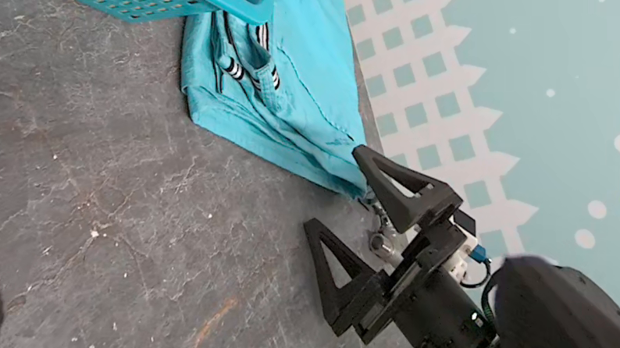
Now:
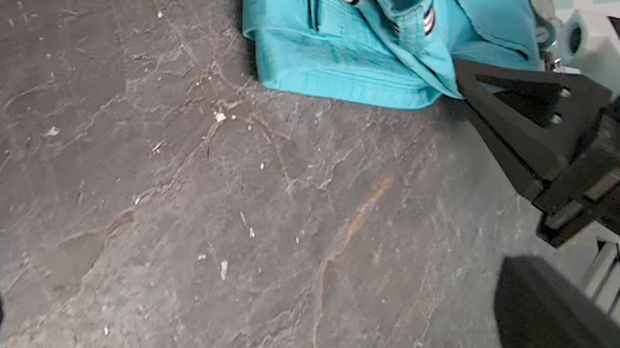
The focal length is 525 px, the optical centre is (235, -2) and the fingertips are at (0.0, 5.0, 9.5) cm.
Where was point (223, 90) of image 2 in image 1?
[98, 214]
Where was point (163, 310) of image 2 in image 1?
out of view
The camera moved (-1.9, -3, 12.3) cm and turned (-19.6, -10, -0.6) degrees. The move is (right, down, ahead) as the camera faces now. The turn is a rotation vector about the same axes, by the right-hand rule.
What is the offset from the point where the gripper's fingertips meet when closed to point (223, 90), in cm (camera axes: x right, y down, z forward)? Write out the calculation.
Match in image 1: (98, 214)
Lens distortion: small, but non-square pixels can throw off triangulation
Estimated depth ~ 22.2 cm
Right of the camera ~ -0.5 cm
Down from the camera ~ 3.6 cm
From the fingertips = (right, down, depth) - fingertips = (-0.5, 3.6, 22.2) - (0.0, 5.0, 9.5) = (-0.5, -1.4, 12.7) cm
Would closing now pinch that exact spot? no
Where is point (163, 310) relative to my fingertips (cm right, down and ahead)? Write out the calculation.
Match in image 1: out of view, so can't triangulate
Estimated depth ~ 18.4 cm
Right of the camera ~ -2.5 cm
Down from the camera ~ 10.3 cm
From the fingertips = (right, down, depth) - fingertips = (-2.5, 10.3, 18.4) - (0.0, 5.0, 9.5) = (-2.5, 5.3, 8.9) cm
Would closing now pinch that exact spot? no
